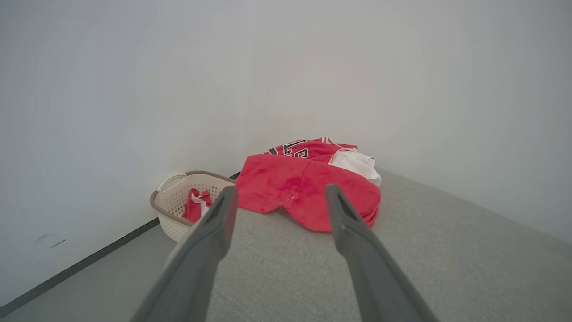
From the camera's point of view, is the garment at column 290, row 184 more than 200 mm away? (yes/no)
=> Yes
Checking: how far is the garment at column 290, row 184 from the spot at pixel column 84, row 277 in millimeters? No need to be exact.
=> 610 mm
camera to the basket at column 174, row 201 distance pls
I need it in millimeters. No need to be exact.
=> 756 mm
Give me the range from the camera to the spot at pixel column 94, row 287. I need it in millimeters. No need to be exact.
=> 527 mm
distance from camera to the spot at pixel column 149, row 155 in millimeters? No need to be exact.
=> 644 mm
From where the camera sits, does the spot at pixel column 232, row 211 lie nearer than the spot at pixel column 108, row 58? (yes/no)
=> Yes
